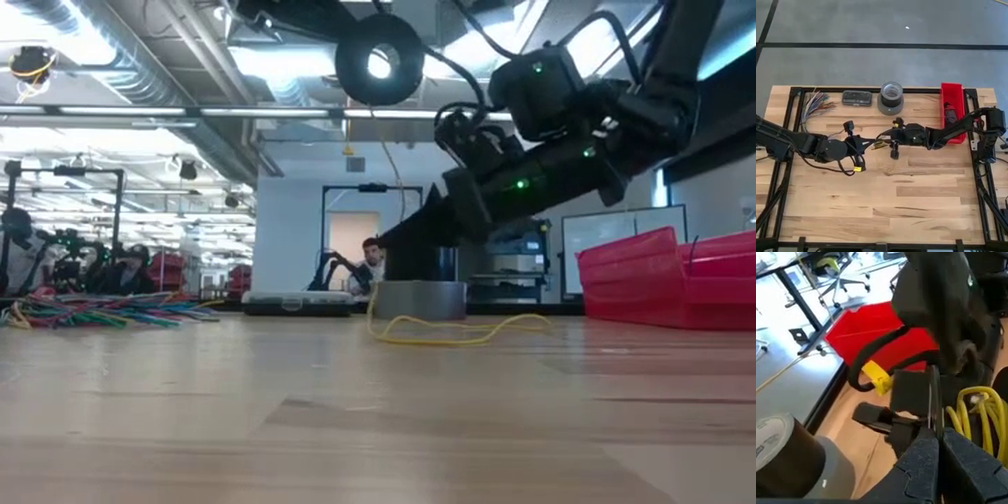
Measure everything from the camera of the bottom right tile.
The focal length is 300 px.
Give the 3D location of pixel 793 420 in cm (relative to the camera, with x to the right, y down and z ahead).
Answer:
(-11.2, 5.5, 38.9)

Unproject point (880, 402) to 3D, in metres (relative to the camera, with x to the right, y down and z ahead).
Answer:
(-0.002, 0.046, 0.549)

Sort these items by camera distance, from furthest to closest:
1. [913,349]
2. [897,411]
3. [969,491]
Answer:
[913,349] > [897,411] > [969,491]

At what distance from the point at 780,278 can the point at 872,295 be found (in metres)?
0.963

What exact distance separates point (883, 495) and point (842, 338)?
0.530 metres

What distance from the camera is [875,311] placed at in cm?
62.1

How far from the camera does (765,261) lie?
2606 mm

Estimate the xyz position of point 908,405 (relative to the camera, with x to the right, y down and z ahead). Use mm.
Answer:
(21, 21, 225)

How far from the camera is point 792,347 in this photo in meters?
3.258

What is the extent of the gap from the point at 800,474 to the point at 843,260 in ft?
11.098

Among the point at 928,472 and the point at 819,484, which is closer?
the point at 928,472

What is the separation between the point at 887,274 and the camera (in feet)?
11.040

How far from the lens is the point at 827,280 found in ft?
11.406

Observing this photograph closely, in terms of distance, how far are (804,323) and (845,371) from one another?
3.097 m

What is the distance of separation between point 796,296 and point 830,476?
287.7cm

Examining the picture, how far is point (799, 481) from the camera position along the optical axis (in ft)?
1.239

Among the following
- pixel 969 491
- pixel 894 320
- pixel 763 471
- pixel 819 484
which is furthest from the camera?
pixel 894 320

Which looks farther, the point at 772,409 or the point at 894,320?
the point at 772,409

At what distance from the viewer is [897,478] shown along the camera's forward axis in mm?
65

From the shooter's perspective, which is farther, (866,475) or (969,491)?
(866,475)

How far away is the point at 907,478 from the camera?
2.56 inches

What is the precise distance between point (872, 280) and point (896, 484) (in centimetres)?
355.7

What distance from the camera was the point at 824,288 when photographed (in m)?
3.446
